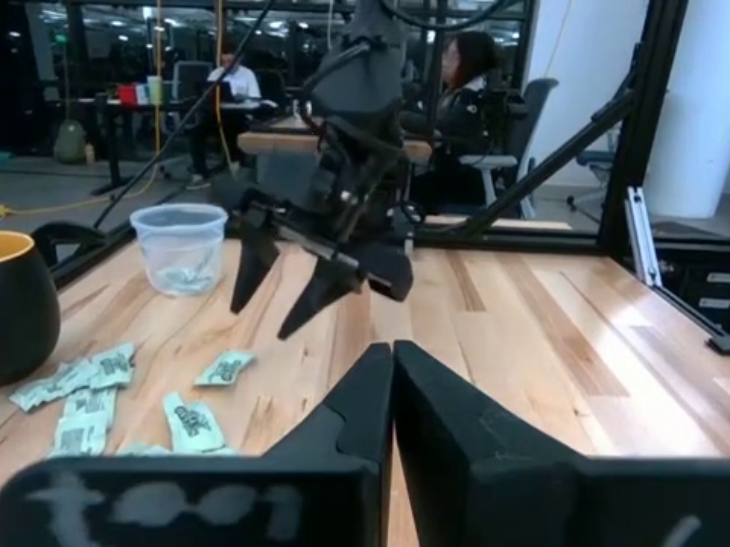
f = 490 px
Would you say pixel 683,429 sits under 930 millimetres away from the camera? yes
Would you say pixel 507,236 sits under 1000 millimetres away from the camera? yes
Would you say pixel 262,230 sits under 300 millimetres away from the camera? no
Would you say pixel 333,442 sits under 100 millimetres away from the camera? yes
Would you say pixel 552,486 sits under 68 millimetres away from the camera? yes
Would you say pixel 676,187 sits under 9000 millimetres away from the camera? yes
